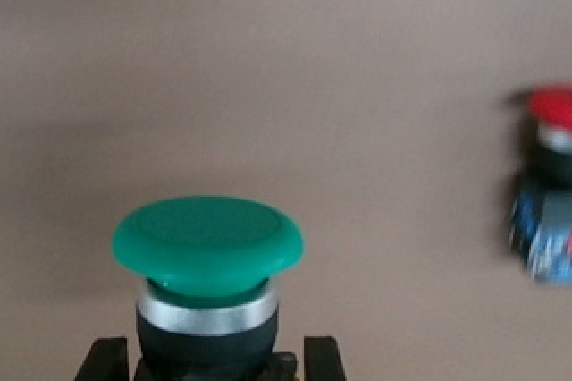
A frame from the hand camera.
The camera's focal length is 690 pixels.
Query: To keep the green-capped button at x=206, y=247 from colliding with the red-capped button at x=571, y=108, which sideways direction in the image should it not be moved, right or left?
Result: Right.
Query: Using the usual image convention with the origin at the top-left corner, which has a greater row index: the red-capped button at x=571, y=108 or the green-capped button at x=206, y=247?
Result: The green-capped button.
Query: Suppose the green-capped button at x=206, y=247 and the red-capped button at x=571, y=108 were shifted, keeping their distances from the camera, so it looked straight through both. Which would be at the back, the green-capped button at x=206, y=247 or the red-capped button at x=571, y=108?
Result: The red-capped button.
Query: Someone behind the camera has a finger on the red-capped button at x=571, y=108. Should I tell them to slide it right or left to reach the green-capped button at x=206, y=247?
Result: Left.
Query: Which of the green-capped button at x=206, y=247 or the red-capped button at x=571, y=108 could the wrist camera touch with a shorter straight move?
Result: The green-capped button.
